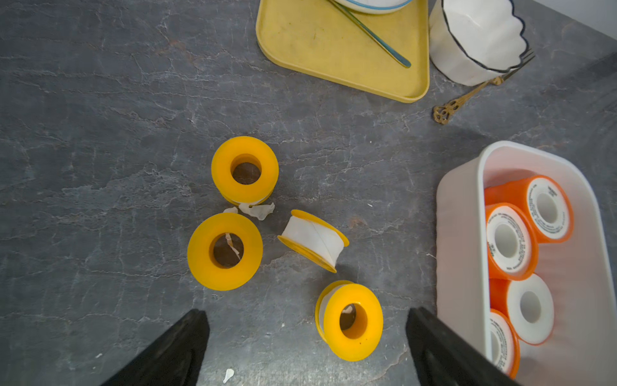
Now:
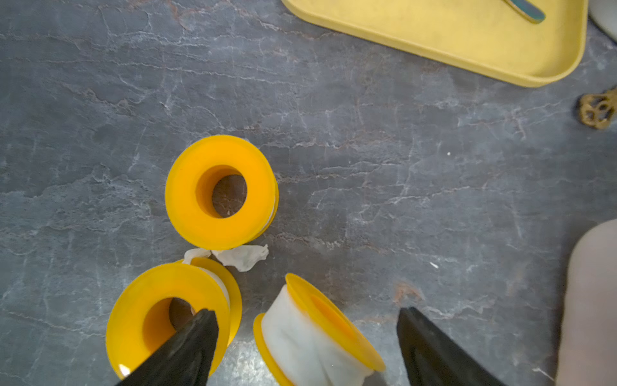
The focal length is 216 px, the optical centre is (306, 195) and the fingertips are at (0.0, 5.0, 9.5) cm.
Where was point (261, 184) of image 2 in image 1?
[270, 164]
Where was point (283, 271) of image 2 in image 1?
[284, 218]
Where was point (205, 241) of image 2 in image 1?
[240, 199]
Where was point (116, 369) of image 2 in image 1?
[197, 278]
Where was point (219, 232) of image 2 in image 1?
[248, 193]
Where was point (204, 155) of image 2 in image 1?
[233, 148]
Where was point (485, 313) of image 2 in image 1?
[399, 228]
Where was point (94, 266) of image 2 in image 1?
[154, 231]
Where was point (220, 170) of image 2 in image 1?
[241, 158]
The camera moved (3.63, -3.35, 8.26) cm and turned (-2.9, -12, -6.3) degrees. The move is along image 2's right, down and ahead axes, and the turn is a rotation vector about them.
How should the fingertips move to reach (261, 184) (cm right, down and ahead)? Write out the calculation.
In image 1: (270, 164)
Lens distortion: small
Corrected for the turn = (270, 164) rotated by (2.9, 12, 6.3) degrees = (320, 152)
Shift in x = 320 − 261 = 59 px
Pixels from centre = 320 − 306 = 14 px
Depth = (focal length × move right − pixels from centre × move ahead) ÷ shift = (216 × 3.63 − 14 × 8.26) ÷ 59 = (784.08 − 115.64) ÷ 59 = 668.44 ÷ 59 = 11.3 cm
Right of the camera = (x − centre x) × depth ÷ focal length = (261 − 306) × 11.3 ÷ 216 = -2.4 cm
Down from the camera = (y − centre y) × depth ÷ focal length = (184 − 195) × 11.3 ÷ 216 = -0.6 cm
Offset = (right, down, depth) − fingertips = (-2.4, -0.6, 11.3) − (0.0, 5.0, 9.5) = (-2.4, -5.6, 1.8) cm
Between the fingers? no
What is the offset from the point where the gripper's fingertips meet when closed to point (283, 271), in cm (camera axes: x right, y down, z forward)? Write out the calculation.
In image 1: (284, 218)
Lens distortion: small
Corrected for the turn = (284, 218) rotated by (2.9, 12, 6.3) degrees = (328, 207)
Shift in y = 207 − 271 = -64 px
Pixels from centre = 207 − 195 = 12 px
Depth = (focal length × move down − pixels from centre × move ahead) ÷ shift = (216 × (-3.35) − 12 × 8.26) ÷ (-64) = (-723.6 − 99.12) ÷ (-64) = -822.72 ÷ (-64) = 12.9 cm
Right of the camera ≈ -1.4 cm
Down from the camera ≈ 4.3 cm
Offset = (right, down, depth) − fingertips = (-1.4, 4.3, 12.9) − (0.0, 5.0, 9.5) = (-1.4, -0.7, 3.4) cm
Between the fingers? no
